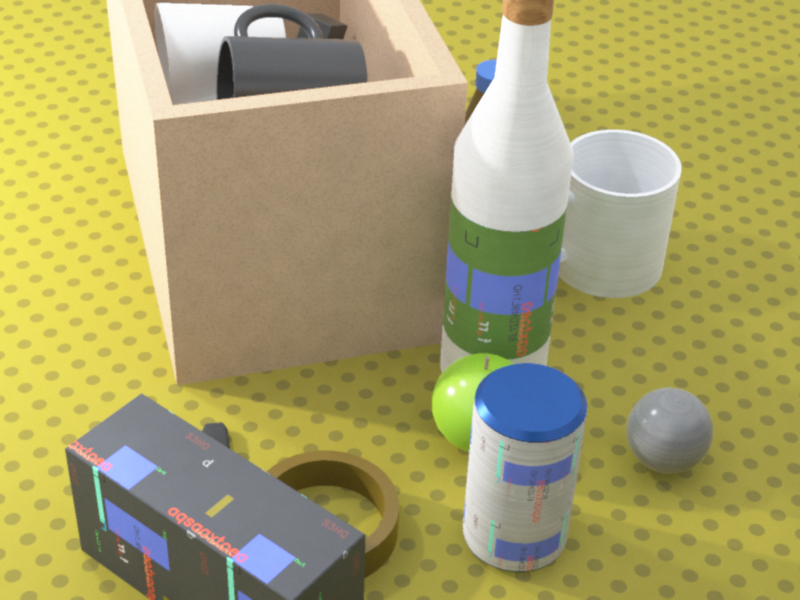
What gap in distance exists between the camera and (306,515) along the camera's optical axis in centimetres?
81.5

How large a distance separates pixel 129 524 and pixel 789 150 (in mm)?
710

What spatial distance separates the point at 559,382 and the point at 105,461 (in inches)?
10.56

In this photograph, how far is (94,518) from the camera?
871 millimetres

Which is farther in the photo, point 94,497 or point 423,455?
point 423,455

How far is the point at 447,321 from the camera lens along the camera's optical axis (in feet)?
3.304

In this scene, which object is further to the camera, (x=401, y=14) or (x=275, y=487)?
(x=401, y=14)

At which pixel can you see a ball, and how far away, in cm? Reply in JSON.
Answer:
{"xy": [669, 430], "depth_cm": 93.7}

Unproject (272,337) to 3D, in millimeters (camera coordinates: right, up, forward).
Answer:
(-89, -26, 1020)

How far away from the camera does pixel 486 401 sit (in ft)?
2.774

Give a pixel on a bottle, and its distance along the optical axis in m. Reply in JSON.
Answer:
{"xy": [508, 203], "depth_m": 0.912}

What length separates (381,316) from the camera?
1.036 meters

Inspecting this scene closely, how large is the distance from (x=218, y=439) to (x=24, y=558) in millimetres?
148

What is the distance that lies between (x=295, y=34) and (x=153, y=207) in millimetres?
276

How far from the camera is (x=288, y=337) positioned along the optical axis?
40.33 inches

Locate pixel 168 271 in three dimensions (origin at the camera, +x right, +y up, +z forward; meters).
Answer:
(-0.152, 0.019, 0.959)

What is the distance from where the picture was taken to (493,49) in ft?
4.582

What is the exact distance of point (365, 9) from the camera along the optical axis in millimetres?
1111

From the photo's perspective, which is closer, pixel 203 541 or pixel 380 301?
pixel 203 541
